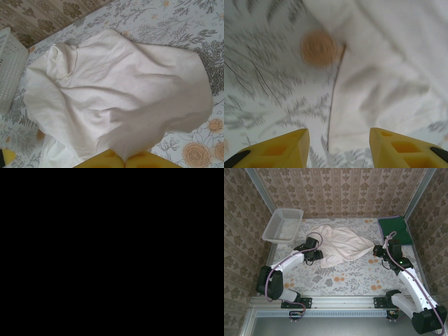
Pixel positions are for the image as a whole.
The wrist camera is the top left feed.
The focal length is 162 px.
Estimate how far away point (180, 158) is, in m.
0.26
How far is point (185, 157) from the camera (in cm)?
25.3
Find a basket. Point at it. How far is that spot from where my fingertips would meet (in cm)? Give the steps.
Where the fingertips would meet: at (124, 154), depth ≈ 9.3 cm
Basket: at (2, 73), depth ≈ 56.1 cm
Forward = object depth - fingertip depth = 56.1 - 9.3 = 46.8 cm
Right of the fingertips ≈ -42.5 cm
Down from the fingertips ≈ -10.6 cm
Straight-line distance = √(forward² + right² + down²) = √(46.8² + (-42.5)² + (-10.6)²) = 64.1 cm
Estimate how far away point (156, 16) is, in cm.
38.3
